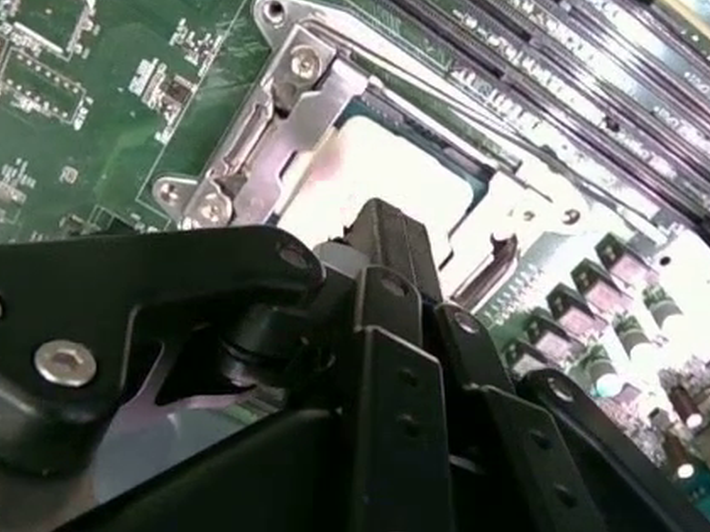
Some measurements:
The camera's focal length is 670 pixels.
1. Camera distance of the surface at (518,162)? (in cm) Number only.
17.5
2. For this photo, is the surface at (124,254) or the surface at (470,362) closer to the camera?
surface at (124,254)
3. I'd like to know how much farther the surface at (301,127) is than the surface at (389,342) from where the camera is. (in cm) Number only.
6.9
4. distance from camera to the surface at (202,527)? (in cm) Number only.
6.4
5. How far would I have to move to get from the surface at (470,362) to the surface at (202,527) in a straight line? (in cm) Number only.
5.9
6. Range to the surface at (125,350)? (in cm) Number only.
7.6
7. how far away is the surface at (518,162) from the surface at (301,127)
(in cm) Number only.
5.6
